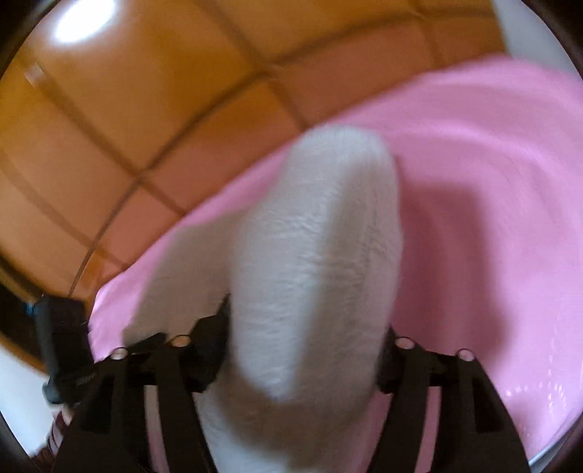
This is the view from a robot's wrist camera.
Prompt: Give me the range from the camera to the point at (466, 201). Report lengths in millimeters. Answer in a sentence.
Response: From the lens, the point at (466, 201) is about 158 millimeters away.

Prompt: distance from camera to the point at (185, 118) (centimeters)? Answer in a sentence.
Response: From where the picture was taken, the point at (185, 118) is about 37.2 centimeters away.

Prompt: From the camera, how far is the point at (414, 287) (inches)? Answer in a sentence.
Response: The z-distance from the camera to the point at (414, 287) is 6.1 inches.

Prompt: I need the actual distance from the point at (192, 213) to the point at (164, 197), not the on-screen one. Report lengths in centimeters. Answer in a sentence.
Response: The actual distance between the point at (192, 213) and the point at (164, 197) is close to 10.3 centimeters.

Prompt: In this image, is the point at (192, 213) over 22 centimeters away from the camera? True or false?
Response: true

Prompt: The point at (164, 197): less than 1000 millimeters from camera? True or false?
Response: true

